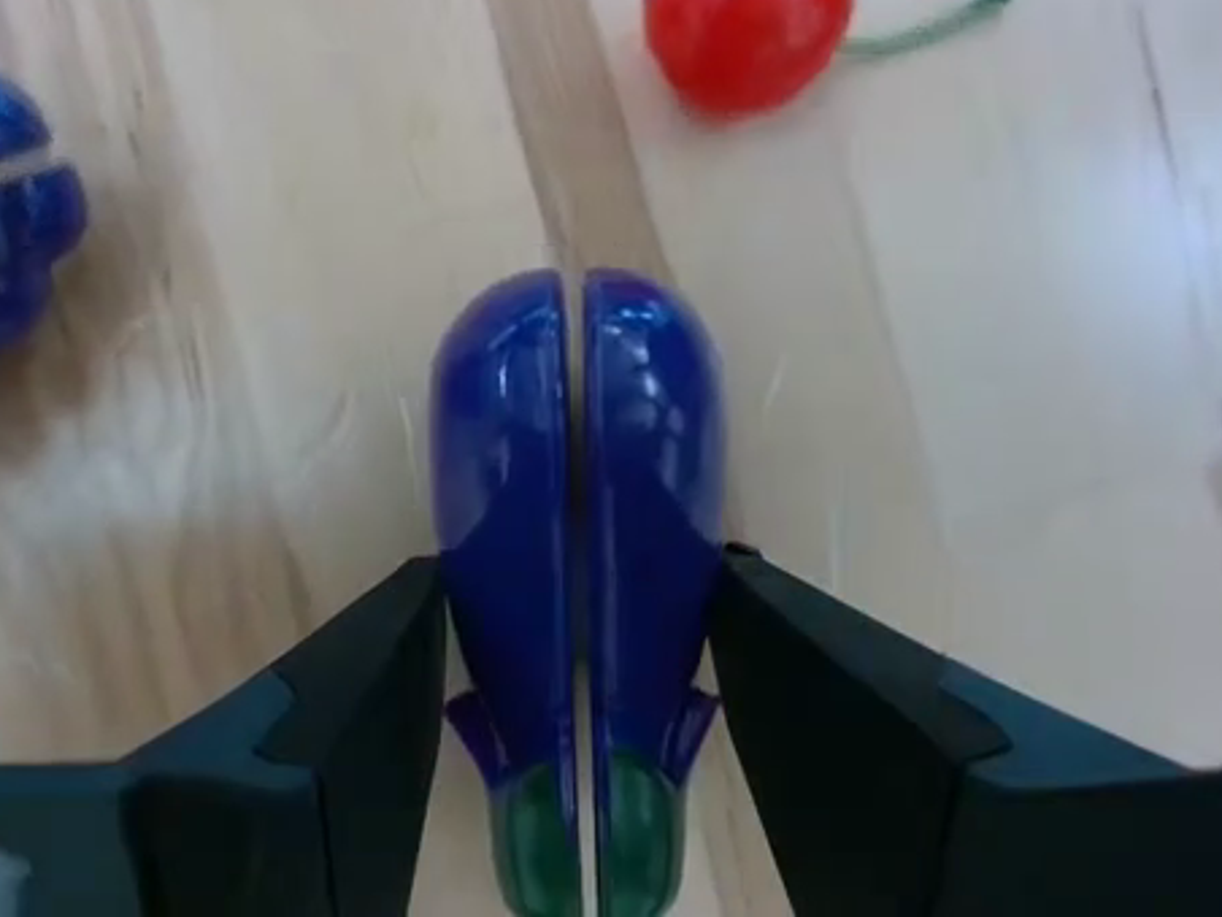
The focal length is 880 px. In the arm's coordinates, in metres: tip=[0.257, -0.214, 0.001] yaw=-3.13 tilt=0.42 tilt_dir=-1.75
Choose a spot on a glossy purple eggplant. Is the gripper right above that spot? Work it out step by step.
Glossy purple eggplant: pixel (498, 380)
Where the gripper would land: (573, 592)
Gap right in the image ≈ -0.011 m
Gap up in the image ≈ 0.024 m
Image right, in the arm's axes = (cos(yaw), sin(yaw)) = (cos(-3.13), sin(-3.13)) = (-1.000, -0.012)
Image up, in the arm's axes = (-sin(yaw), cos(yaw)) = (0.012, -1.000)
Move = gap right · image right + gap up · image up = -0.011 · (-1.000, -0.012) + 0.024 · (0.012, -1.000) = (0.011, -0.024) m
New position = tip + move = (0.257, -0.214) + (0.011, -0.024) = (0.268, -0.238) m
Length of the move = √(0.011² + (-0.024)²) = 0.026 m
Lined up (within 0.02 m)? 0.026 ≥ 0.02, so no
